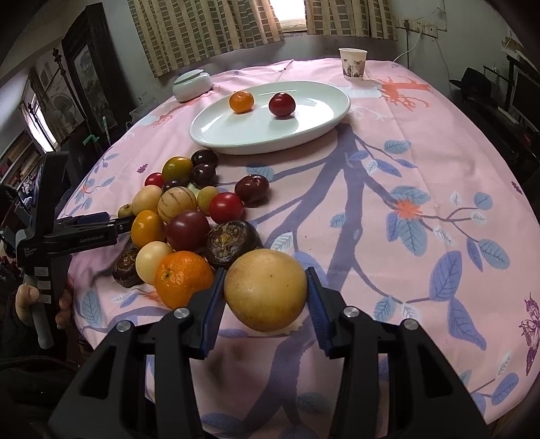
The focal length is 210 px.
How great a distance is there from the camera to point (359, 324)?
67 mm

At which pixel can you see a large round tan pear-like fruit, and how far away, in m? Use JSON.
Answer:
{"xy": [265, 289], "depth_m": 0.094}

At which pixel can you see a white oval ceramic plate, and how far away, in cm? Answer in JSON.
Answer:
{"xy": [236, 134], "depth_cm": 29.5}

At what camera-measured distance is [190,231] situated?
160mm

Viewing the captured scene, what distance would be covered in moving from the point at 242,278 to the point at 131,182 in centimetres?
31.4

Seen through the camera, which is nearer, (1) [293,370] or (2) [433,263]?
(1) [293,370]

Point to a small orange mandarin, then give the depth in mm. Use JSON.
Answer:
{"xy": [241, 101], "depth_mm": 324}

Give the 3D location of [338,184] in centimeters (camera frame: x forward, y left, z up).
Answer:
(19.5, -7.0, 3.6)

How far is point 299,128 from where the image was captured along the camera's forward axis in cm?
26.8

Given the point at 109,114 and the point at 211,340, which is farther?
the point at 109,114

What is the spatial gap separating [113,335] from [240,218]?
5.66 inches

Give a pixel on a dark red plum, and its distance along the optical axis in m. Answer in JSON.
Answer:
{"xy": [281, 105], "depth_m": 0.273}

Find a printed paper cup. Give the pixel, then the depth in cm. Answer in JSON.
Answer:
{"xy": [353, 63], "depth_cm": 36.1}

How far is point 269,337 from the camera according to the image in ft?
0.355

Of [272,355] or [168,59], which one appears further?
[168,59]

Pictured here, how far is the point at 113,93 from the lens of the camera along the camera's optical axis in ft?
3.552

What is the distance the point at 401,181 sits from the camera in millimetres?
175

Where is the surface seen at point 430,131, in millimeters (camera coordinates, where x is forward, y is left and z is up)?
(212, -237, 129)

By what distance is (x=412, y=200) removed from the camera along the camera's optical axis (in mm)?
158

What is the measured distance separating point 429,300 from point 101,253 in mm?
350

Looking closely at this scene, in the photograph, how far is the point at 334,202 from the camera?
0.182m

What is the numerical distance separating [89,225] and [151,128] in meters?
0.431
